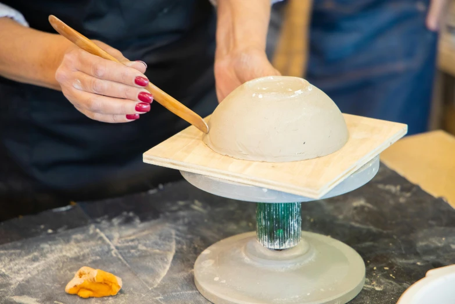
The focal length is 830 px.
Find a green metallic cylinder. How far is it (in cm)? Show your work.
Location: (278, 225)
Edges: (275, 203), (282, 248)
Size in pixels = √((282 - 275)² + (248 - 203)²) = 46 px
Actual size ≈ 4.8 cm
Depth = focal length × actual size / size in pixels = 830 × 4.8 / 46 = 86.6 cm
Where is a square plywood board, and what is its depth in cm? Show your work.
Location: (280, 172)
Edges: (143, 161), (406, 130)
Size in pixels = √((406 - 143)² + (161 - 130)²) = 265 px
Actual size ≈ 25.6 cm
Depth = focal length × actual size / size in pixels = 830 × 25.6 / 265 = 80.2 cm
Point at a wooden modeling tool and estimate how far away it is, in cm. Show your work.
Location: (150, 87)
Edges: (49, 17), (208, 129)
Size in pixels = √((208 - 49)² + (129 - 17)²) = 194 px
Actual size ≈ 19.6 cm
Depth = focal length × actual size / size in pixels = 830 × 19.6 / 194 = 83.9 cm
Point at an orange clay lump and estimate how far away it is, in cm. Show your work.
Location: (93, 283)
Edges: (66, 285), (121, 283)
Size in pixels = √((121 - 66)² + (285 - 283)²) = 55 px
Actual size ≈ 5.6 cm
Depth = focal length × actual size / size in pixels = 830 × 5.6 / 55 = 84.5 cm
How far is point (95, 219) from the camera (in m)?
1.010
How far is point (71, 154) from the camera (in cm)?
113.7
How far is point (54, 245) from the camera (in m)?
0.947
